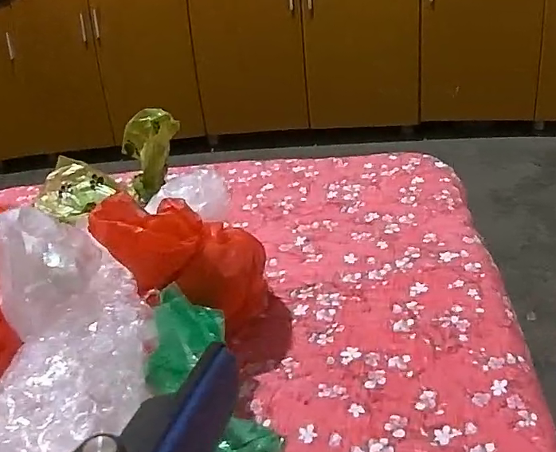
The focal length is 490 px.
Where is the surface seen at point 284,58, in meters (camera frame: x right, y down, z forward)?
(0.006, -0.555, 1.578)

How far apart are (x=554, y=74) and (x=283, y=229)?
1504mm

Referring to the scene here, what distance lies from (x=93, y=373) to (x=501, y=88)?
1.65 m

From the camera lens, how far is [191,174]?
291 mm

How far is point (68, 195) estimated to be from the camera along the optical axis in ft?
1.42

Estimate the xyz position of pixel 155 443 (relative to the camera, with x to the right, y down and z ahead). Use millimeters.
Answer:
(-23, 37, 78)

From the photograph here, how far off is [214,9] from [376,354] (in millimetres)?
1505

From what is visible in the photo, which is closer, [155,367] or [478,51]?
[155,367]

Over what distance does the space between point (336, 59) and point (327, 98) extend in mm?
144

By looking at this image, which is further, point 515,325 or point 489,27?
point 489,27

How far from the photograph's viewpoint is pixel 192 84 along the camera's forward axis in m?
1.67

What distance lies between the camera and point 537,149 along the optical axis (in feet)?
4.94

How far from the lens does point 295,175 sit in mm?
454

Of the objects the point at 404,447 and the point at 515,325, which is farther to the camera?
the point at 515,325

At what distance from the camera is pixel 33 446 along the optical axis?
0.16 meters

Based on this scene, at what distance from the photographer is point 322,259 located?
1.121 ft

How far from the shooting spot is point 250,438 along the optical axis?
0.19 m

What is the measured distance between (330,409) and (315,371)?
28 millimetres

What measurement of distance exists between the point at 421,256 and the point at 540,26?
1.45m

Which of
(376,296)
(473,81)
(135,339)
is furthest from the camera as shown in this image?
(473,81)

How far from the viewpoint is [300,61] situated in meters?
1.58

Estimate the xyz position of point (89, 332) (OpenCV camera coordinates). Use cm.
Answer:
(-8.2, 4.4, 19.5)

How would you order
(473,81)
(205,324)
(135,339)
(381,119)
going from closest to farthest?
1. (135,339)
2. (205,324)
3. (473,81)
4. (381,119)
